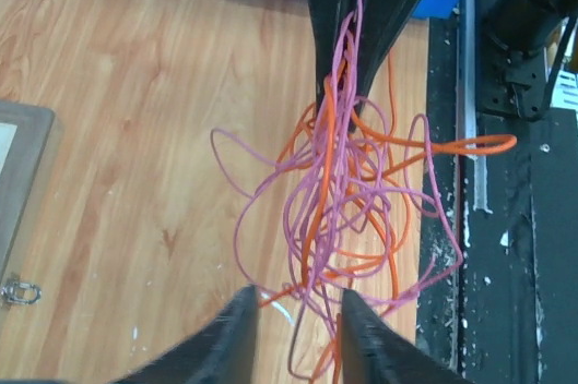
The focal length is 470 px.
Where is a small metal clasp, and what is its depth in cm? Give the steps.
Position in the image: (22, 292)
Opposite edges: (4, 285), (35, 302)
Apparent size = √((35 - 4)² + (302 - 285)²) = 35 px
True size ≈ 2.4 cm
Distance from the camera = focal length · true size / apparent size = 470 · 2.4 / 35 = 32.2 cm
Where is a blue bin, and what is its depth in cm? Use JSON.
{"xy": [437, 10], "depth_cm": 45.4}
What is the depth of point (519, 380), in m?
0.370
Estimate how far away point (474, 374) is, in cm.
36.7
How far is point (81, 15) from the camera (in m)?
0.427
